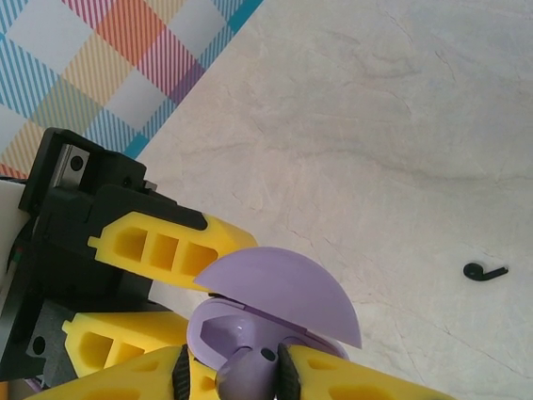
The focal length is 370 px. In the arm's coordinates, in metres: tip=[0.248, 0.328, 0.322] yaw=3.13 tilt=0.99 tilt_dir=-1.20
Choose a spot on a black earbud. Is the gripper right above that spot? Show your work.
Black earbud: pixel (483, 273)
Spot straight below the gripper: (233, 364)
Error right in the image ≈ 0.087 m
Error up in the image ≈ 0.090 m
Image right, in the arm's axes = (cos(yaw), sin(yaw)) = (cos(3.13), sin(3.13)) = (-1.000, 0.012)
Image up, in the arm's axes = (-sin(yaw), cos(yaw)) = (-0.012, -1.000)
Move = error right × image right + error up × image up = 0.087 × (-1.000, 0.012) + 0.090 × (-0.012, -1.000) = (-0.088, -0.089) m
New position = tip + move = (0.248, 0.328) + (-0.088, -0.089) = (0.160, 0.239) m
Length of the move = √((-0.088)² + (-0.089)²) = 0.125 m
Lined up (within 0.02 m)? 0.125 ≥ 0.02, so no
